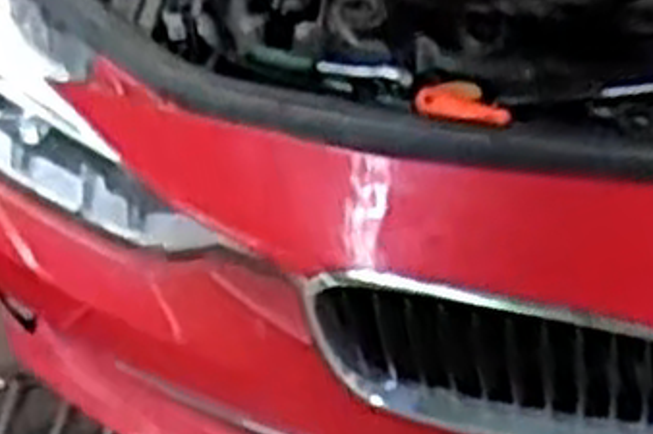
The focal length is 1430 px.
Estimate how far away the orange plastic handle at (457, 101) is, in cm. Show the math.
Edges: (413, 101), (511, 115)
Real span ≈ 8.0 cm
Span in pixels = √((511 - 413)² + (115 - 101)²) = 99 px
Distance = focal length · real span / span in pixels = 1430 · 8.0 / 99 = 115.6 cm
